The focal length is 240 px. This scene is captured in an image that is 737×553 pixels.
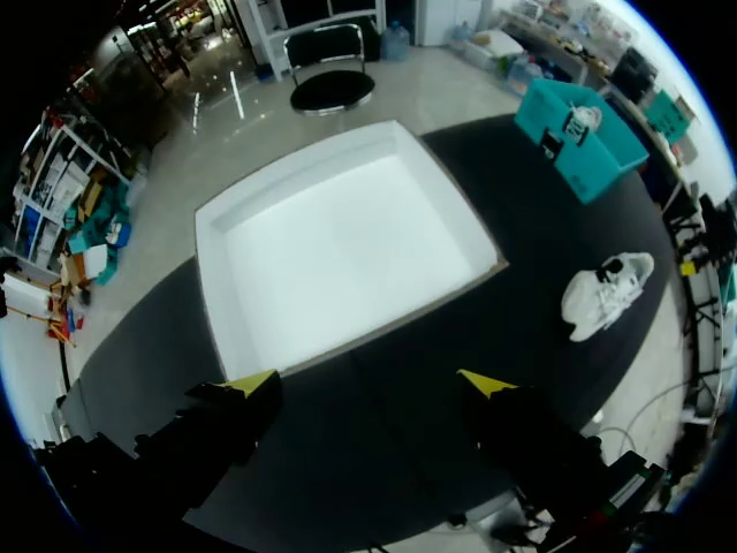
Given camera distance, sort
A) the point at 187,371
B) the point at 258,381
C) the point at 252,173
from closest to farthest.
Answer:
the point at 258,381
the point at 252,173
the point at 187,371

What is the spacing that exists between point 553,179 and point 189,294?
2.700ft

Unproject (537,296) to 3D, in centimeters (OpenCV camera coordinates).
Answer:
(28.9, 2.4, 34.8)

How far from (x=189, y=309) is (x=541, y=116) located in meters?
0.870

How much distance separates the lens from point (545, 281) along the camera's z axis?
353mm

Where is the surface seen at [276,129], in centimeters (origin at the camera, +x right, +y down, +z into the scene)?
(-39.6, -65.3, 83.6)

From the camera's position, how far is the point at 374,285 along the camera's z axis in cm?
37.2

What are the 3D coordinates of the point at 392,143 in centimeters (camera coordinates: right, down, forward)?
(4.1, -25.5, 39.4)

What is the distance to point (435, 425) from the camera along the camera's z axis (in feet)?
1.028

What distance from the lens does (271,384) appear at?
3.50 inches

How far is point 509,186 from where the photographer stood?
1.317 ft

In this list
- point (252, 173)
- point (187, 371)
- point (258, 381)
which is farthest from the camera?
point (187, 371)

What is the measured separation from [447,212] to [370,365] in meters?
0.261

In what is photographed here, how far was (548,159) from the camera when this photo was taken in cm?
41.6

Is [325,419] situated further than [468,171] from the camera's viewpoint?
No

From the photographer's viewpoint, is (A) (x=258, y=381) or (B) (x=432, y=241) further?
(B) (x=432, y=241)

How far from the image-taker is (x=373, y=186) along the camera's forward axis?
0.413 metres

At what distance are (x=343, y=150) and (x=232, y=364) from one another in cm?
37.1

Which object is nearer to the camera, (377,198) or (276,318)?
(276,318)

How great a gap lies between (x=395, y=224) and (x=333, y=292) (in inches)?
5.90

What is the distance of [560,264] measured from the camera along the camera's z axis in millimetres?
357

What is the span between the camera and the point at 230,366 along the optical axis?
268 mm

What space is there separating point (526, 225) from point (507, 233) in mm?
54
